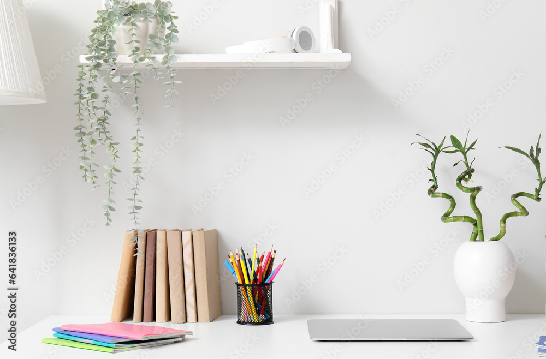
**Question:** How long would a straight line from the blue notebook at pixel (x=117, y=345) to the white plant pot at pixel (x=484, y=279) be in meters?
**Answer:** 0.78

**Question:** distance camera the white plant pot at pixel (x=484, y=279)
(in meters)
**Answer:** 1.44

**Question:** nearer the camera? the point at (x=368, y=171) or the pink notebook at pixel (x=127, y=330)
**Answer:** pink notebook at pixel (x=127, y=330)

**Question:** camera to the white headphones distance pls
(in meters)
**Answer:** 1.47

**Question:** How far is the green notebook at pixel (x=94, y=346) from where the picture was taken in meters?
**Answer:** 1.28

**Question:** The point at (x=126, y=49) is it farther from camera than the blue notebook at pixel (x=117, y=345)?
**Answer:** Yes.

